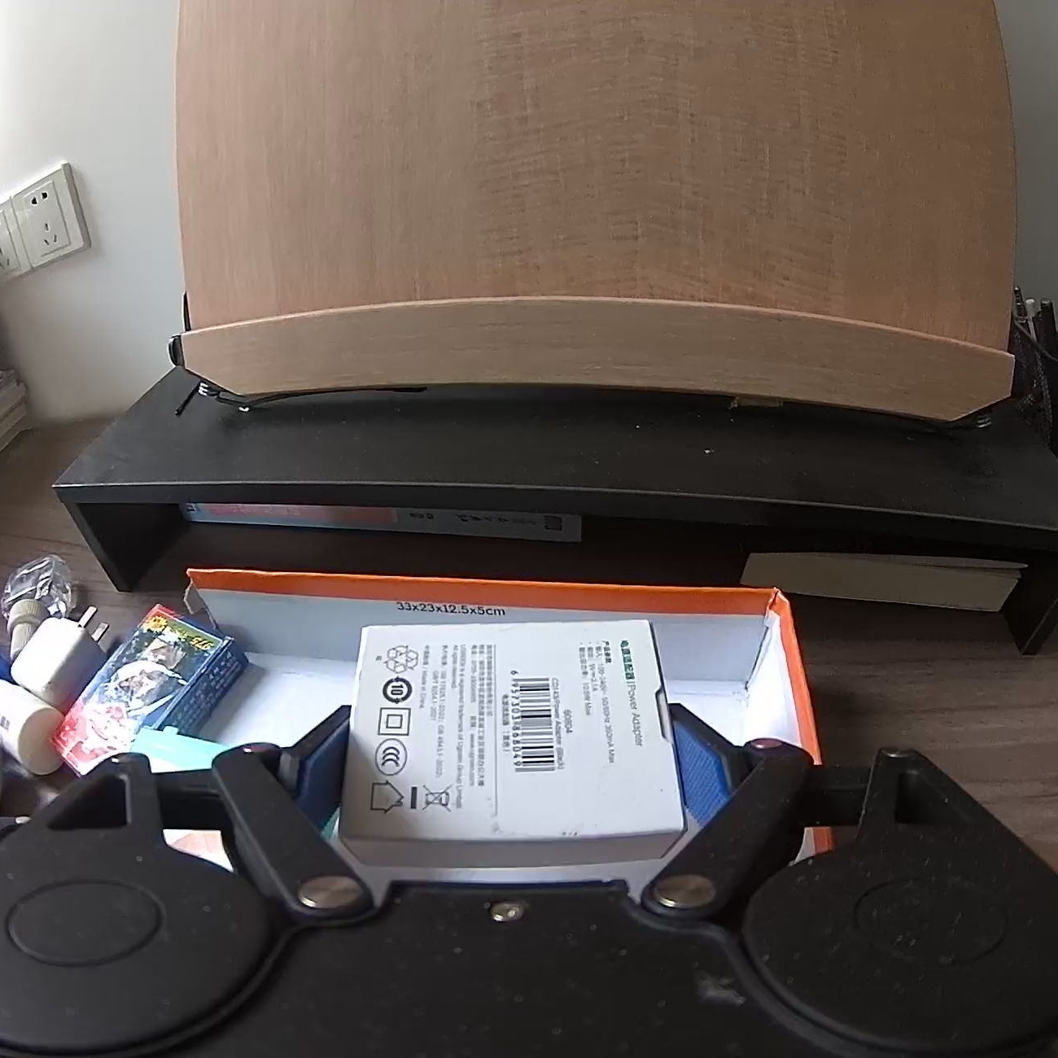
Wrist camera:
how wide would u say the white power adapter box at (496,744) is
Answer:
Around 2.6 inches
